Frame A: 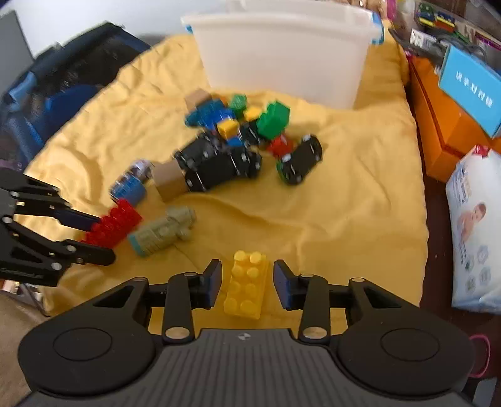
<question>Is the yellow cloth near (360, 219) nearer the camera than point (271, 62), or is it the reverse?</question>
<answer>the yellow cloth near (360, 219)</answer>
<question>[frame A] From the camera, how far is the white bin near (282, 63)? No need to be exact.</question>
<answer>26 cm</answer>
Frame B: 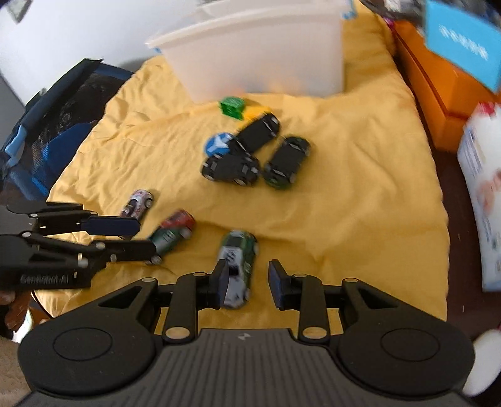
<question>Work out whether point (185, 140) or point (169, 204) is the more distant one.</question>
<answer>point (185, 140)</answer>
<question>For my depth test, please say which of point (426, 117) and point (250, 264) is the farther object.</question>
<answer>point (426, 117)</answer>
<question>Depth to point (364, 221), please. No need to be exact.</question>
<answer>17 cm</answer>
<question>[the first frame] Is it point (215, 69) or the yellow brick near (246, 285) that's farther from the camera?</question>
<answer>point (215, 69)</answer>
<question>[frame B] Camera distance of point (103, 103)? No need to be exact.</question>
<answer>86 cm</answer>
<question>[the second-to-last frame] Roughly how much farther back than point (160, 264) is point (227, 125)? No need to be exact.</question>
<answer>6 cm</answer>
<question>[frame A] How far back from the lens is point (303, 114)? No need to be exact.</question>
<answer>28 cm</answer>
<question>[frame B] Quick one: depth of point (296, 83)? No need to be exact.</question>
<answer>26 cm</answer>
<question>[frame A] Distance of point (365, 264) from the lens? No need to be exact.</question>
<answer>17 cm</answer>
